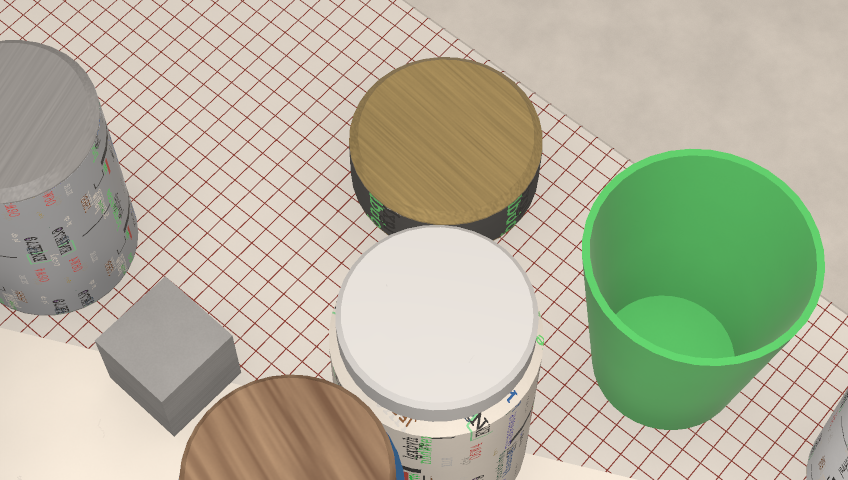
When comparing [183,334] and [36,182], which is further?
[183,334]

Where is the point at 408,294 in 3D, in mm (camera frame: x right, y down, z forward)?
(-5, 19, 584)

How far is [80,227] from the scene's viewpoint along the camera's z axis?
2.183ft

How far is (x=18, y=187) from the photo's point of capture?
62.6cm

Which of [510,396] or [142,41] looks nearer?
[510,396]

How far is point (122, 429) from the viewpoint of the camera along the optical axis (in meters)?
0.697

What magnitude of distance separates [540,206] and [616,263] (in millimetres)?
74

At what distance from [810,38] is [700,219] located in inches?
40.78

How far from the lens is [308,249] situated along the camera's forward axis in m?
0.737

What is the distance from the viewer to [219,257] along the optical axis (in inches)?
28.94

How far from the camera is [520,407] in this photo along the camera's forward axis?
596 mm

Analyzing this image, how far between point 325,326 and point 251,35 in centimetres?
15.6

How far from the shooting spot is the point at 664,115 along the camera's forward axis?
5.294ft

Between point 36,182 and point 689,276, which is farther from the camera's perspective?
point 689,276

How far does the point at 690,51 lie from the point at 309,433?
3.819 ft

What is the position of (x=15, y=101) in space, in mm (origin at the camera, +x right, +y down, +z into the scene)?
(-158, -54, 642)

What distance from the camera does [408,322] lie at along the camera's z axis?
22.81 inches

